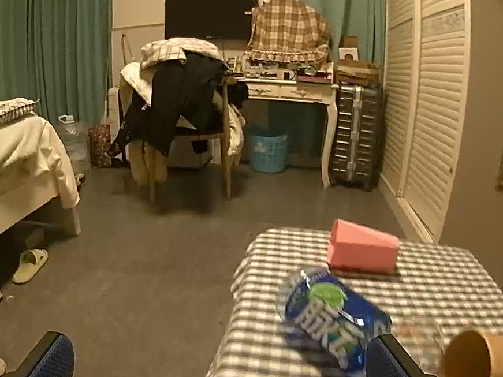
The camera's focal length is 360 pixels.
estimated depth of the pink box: 44 centimeters
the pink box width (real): 6 centimeters
